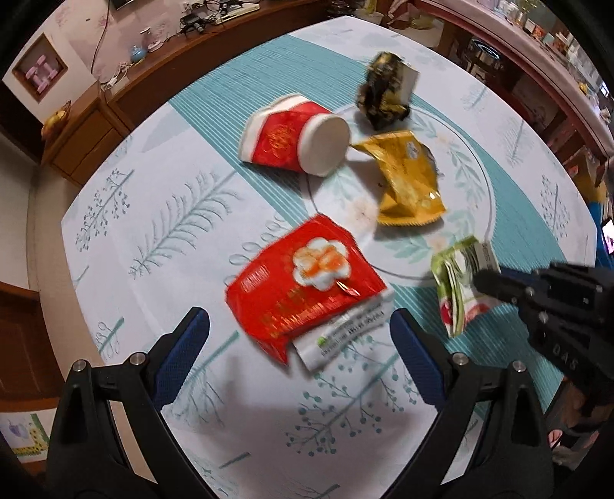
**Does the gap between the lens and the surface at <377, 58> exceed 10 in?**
No.

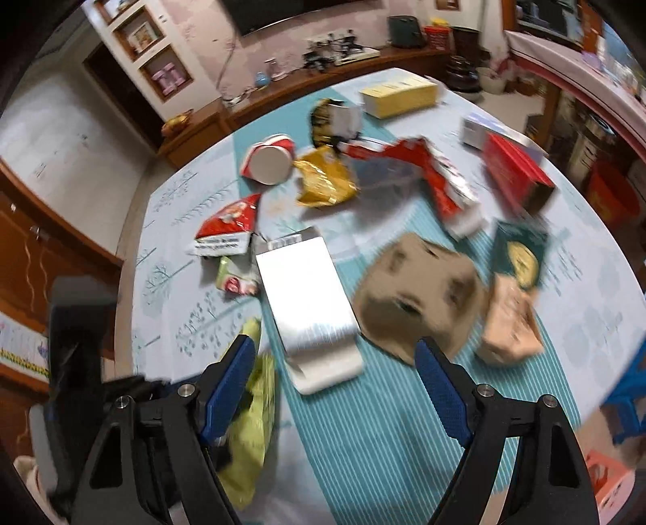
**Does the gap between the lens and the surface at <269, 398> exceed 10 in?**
No.

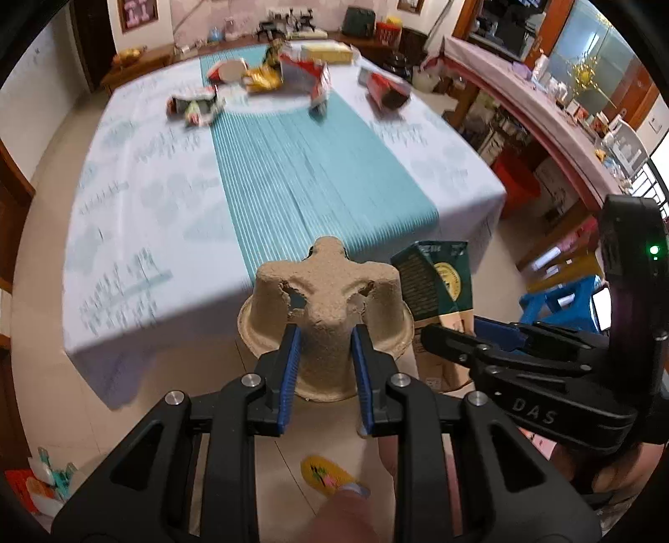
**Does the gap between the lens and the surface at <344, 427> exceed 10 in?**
Yes.

